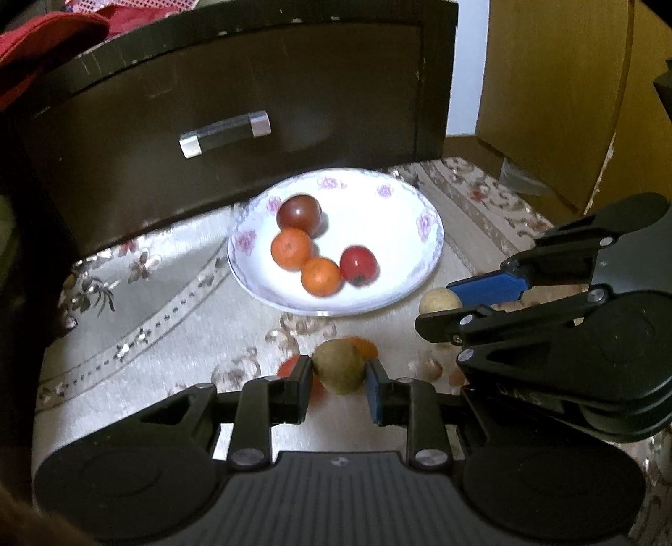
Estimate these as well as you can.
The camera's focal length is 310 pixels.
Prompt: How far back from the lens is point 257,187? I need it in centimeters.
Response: Approx. 33.3 cm

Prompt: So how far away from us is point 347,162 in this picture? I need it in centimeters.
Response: Approx. 34.9 cm

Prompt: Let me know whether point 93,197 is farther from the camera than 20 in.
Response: No

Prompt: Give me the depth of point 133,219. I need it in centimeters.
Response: Approx. 29.3 cm

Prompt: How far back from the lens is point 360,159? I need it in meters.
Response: Approx. 0.352 m

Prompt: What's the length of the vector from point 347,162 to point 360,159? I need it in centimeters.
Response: Approx. 1.7 cm

